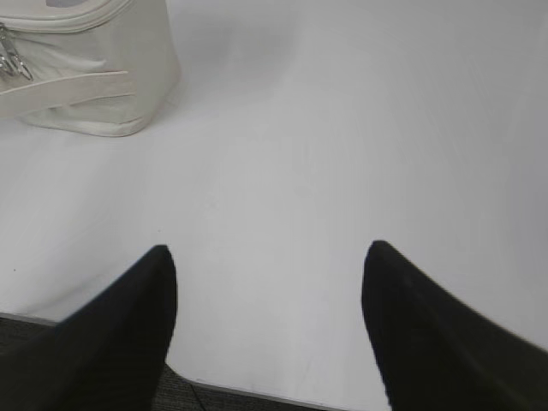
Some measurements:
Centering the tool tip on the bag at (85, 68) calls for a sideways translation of 15.5 centimetres left.
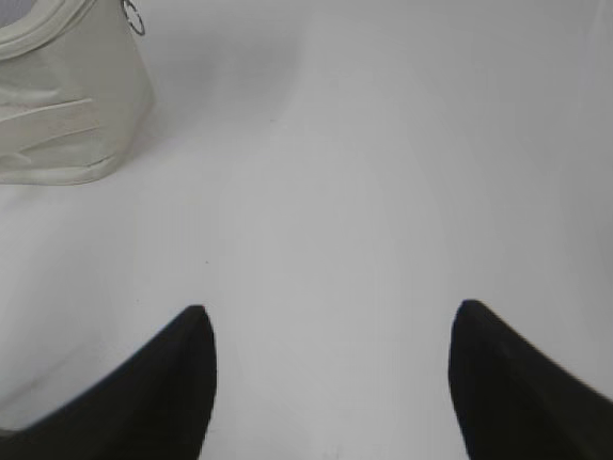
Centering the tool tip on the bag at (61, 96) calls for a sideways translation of 17.9 centimetres left.
